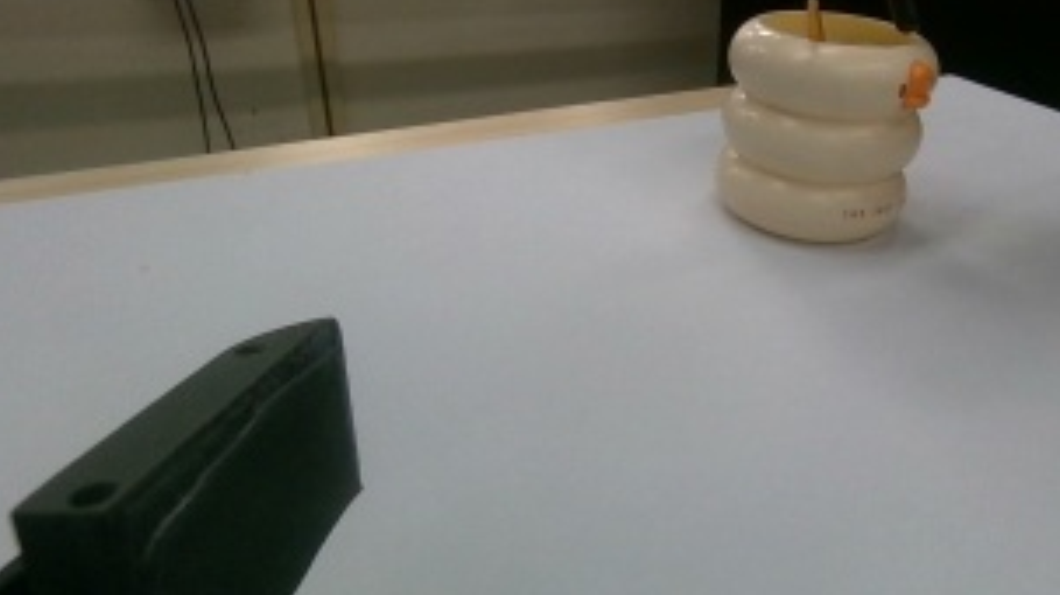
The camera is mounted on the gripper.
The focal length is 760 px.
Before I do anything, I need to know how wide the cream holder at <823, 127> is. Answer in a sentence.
Side to side, the width of the cream holder at <823, 127> is about 9.3 cm.
